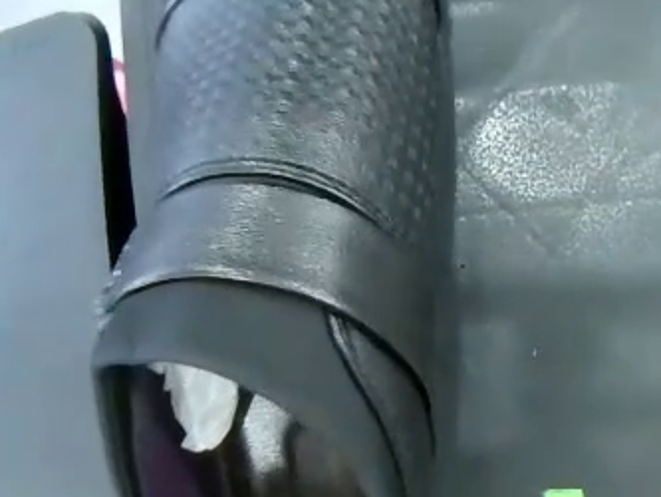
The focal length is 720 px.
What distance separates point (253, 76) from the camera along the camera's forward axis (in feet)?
0.52

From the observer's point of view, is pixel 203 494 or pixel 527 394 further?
pixel 527 394

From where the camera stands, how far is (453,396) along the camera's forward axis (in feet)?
0.69

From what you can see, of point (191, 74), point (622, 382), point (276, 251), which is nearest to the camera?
point (276, 251)

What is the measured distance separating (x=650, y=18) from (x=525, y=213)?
70 mm

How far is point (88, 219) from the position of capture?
0.24m

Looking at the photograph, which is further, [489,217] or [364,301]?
[489,217]

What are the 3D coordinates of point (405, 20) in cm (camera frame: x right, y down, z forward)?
(1.8, -5.7, 17.2)

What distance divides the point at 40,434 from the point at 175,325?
0.528 ft

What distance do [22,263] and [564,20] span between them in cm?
20.1

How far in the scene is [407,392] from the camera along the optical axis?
14.0 cm

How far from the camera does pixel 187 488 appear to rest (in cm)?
18.0

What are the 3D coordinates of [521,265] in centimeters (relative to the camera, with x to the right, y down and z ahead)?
(5.6, 0.4, 20.6)

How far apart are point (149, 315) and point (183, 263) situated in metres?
0.01

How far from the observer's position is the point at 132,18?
23.5 centimetres

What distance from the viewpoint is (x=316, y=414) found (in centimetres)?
12.2

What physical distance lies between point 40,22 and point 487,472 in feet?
0.72

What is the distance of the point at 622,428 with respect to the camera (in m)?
0.20

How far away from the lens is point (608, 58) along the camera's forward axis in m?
0.20

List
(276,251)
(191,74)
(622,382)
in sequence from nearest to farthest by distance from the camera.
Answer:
(276,251)
(191,74)
(622,382)

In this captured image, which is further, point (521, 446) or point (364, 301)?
point (521, 446)

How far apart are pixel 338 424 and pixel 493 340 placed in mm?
97

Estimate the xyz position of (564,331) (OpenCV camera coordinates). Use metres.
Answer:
(0.069, 0.023, 0.202)
